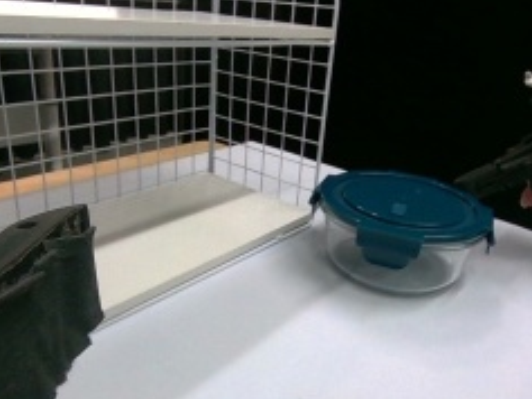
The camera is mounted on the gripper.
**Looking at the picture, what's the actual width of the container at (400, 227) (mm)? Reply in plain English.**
The width across the container at (400, 227) works out to 139 millimeters.

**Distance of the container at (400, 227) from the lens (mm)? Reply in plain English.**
The z-distance from the camera to the container at (400, 227) is 384 millimeters.

